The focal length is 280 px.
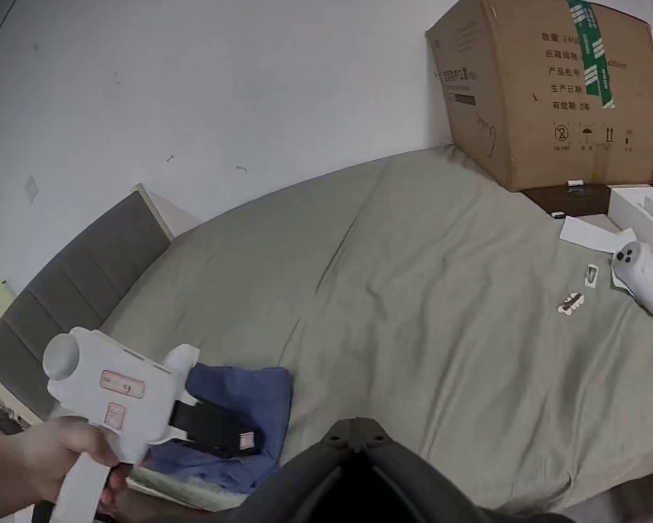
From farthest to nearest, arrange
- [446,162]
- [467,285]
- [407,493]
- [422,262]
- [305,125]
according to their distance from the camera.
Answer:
[305,125] → [446,162] → [422,262] → [467,285] → [407,493]

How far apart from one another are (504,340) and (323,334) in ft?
0.817

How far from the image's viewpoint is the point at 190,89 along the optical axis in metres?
1.052

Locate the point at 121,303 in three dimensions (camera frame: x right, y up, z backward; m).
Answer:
(-0.886, -0.140, -0.997)

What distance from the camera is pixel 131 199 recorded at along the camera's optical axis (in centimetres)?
124.0

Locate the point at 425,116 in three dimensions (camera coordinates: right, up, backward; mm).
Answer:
(391, 620, -1037)

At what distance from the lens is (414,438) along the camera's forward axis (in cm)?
22.7

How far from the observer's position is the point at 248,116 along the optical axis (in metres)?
1.117

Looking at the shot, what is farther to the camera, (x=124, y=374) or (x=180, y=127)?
(x=180, y=127)

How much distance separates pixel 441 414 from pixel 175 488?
361mm

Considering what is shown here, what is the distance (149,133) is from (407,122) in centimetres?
122.0

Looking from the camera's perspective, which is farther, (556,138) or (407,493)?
(556,138)

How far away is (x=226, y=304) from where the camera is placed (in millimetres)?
585

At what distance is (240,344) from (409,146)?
1.050 meters

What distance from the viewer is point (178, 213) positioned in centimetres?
141.9

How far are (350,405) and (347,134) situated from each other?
3.603ft

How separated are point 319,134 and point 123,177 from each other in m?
1.129

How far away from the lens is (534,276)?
0.338m

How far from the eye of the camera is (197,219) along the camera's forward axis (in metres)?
1.430

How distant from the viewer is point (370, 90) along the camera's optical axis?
3.329 feet

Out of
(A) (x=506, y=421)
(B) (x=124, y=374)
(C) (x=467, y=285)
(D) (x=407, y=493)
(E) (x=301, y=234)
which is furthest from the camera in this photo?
(E) (x=301, y=234)

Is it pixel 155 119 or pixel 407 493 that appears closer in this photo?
pixel 407 493

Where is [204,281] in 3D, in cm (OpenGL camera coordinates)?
(-34.4, -4.6, -74.3)
